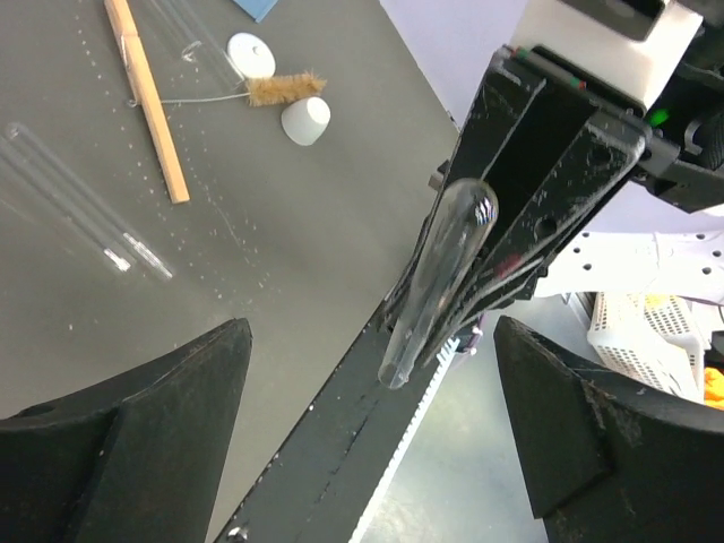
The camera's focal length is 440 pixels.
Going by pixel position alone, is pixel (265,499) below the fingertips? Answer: yes
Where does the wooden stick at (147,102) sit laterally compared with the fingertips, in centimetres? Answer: 18.2 centimetres to the left
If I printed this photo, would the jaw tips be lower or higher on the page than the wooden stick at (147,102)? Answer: lower
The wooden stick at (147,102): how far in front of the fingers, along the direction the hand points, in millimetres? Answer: 251 millimetres
